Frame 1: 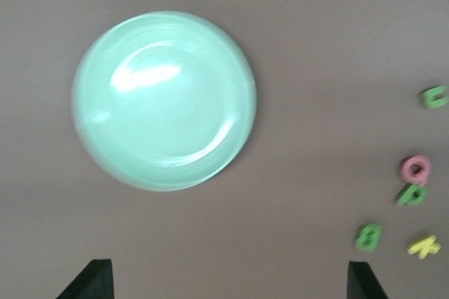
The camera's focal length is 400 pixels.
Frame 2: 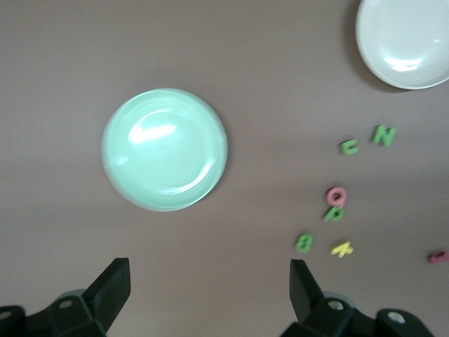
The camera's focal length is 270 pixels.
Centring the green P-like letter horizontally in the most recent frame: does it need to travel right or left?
left
